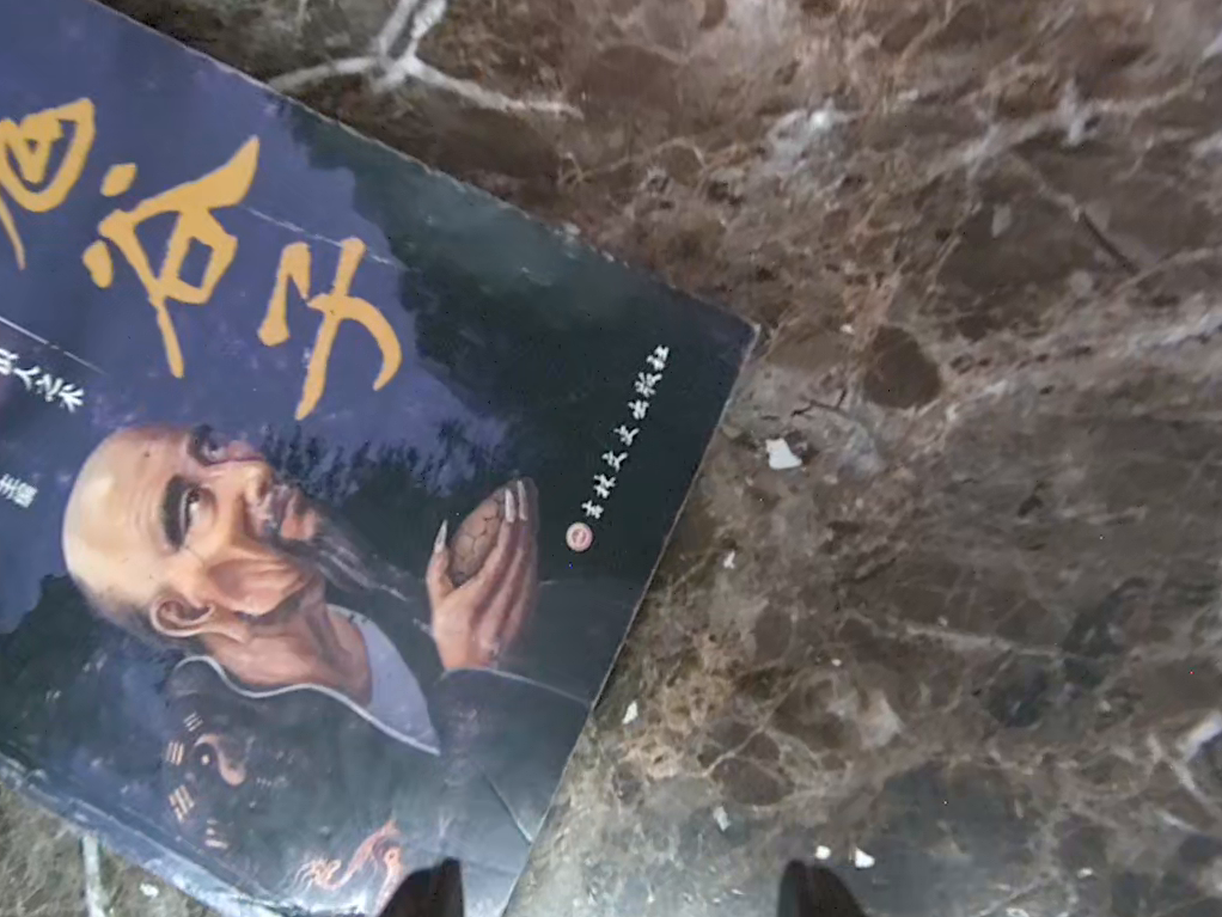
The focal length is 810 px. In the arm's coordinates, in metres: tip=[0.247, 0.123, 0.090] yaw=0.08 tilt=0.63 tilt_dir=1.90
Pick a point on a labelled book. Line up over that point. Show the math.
Labelled book: at (236, 507)
Going straight down, the gripper lands at: (671, 759)
Offset right in the image ≈ -0.089 m
Offset up in the image ≈ 0.050 m
Image right, in the arm's axes = (cos(yaw), sin(yaw)) = (cos(0.08), sin(0.08)) = (0.997, 0.080)
Image up, in the arm's axes = (-sin(yaw), cos(yaw)) = (-0.080, 0.997)
Move = offset right · image right + offset up · image up = -0.089 · (0.997, 0.080) + 0.050 · (-0.080, 0.997) = (-0.093, 0.043) m
Target = tip + move = (0.247, 0.123) + (-0.093, 0.043) = (0.154, 0.166) m
Distance to move = √((-0.093)² + 0.043²) = 0.102 m
Lined up before moving (within 0.02 m)? 0.102 ≥ 0.02, so no
